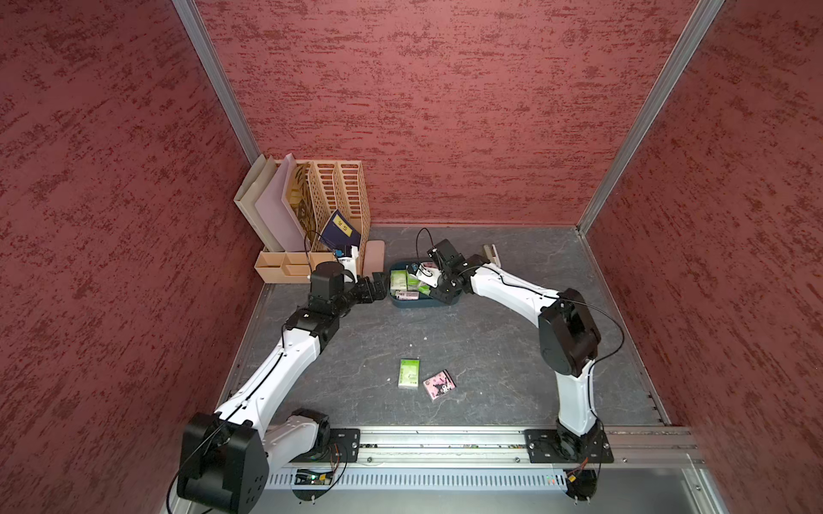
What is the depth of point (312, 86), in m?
0.86
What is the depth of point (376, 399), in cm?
82.6
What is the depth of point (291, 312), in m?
0.99
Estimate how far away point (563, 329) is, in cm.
51.6
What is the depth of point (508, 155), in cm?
102.8
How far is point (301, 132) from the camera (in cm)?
97.1
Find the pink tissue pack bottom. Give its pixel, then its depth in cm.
(443, 382), 82.7 cm
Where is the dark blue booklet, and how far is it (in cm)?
(338, 233), 106.8 cm
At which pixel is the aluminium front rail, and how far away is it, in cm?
(654, 444), 77.5 cm
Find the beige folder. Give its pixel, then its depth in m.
(251, 189), 0.904 m
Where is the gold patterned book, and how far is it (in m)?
(298, 198), 1.018 m
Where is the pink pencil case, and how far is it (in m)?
(374, 261), 1.097 m
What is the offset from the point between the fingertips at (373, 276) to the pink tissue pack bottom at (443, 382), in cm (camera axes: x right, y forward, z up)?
18.4, -0.2, -28.3
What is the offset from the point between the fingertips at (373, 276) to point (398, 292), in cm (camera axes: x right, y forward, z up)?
5.4, 14.7, -6.3
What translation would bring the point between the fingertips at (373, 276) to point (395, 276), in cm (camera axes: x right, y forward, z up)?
4.4, 17.1, -1.2
